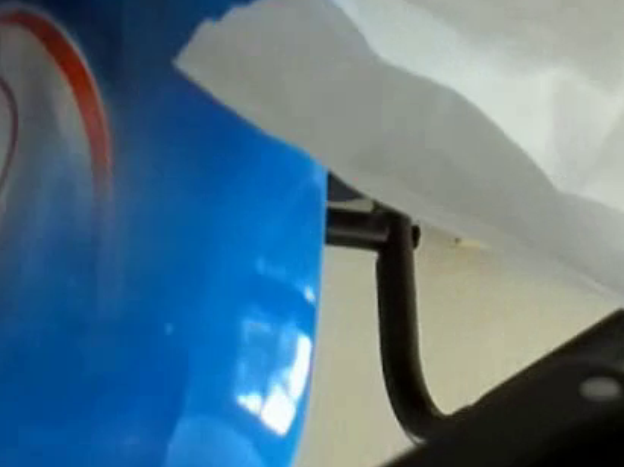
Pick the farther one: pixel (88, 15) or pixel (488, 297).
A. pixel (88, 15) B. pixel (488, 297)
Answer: B. pixel (488, 297)
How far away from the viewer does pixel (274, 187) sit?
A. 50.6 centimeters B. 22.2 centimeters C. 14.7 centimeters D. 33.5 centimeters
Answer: B. 22.2 centimeters
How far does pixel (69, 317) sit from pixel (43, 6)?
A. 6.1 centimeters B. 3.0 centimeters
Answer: A. 6.1 centimeters
